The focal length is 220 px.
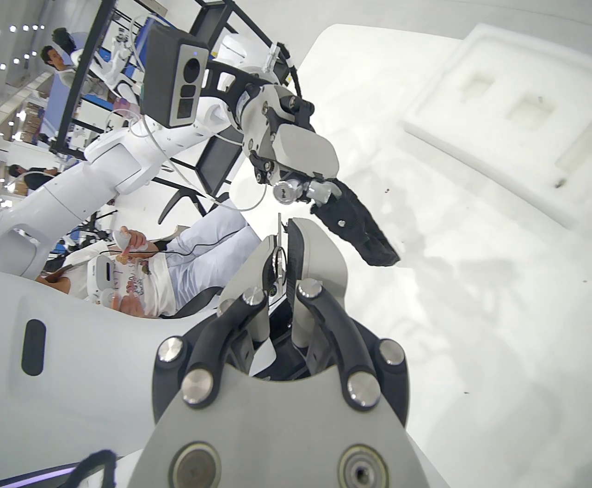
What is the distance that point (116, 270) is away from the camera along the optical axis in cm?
79.0

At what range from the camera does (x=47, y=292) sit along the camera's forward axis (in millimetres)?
290

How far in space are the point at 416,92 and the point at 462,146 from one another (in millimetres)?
178

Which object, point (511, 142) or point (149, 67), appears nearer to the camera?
point (149, 67)

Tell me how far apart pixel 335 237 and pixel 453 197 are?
23.3 cm

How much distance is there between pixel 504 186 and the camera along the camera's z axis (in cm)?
30.8

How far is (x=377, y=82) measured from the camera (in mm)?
479

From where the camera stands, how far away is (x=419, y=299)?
1.214ft

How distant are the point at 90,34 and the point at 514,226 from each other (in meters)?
1.178

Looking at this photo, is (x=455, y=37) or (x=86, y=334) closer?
(x=86, y=334)

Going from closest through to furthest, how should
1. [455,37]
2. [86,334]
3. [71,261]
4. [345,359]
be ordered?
[345,359] → [86,334] → [71,261] → [455,37]

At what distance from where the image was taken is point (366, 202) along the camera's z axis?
0.460m

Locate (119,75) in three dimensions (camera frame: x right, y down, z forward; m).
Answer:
(-1.641, -1.618, 2.068)

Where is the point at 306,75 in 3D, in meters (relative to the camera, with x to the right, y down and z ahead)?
(0.062, -0.477, 0.630)

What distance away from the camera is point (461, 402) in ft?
1.007

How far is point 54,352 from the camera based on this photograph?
237 millimetres

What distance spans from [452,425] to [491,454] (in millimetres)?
61

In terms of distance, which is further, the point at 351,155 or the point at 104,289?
the point at 104,289

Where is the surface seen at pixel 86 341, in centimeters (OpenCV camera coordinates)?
(-25.7, 13.4, 27.5)

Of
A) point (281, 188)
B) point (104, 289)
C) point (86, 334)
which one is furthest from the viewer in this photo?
point (104, 289)

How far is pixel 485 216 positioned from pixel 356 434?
0.413 meters

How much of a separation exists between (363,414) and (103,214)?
16.217ft

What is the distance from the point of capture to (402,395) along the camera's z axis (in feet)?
0.193
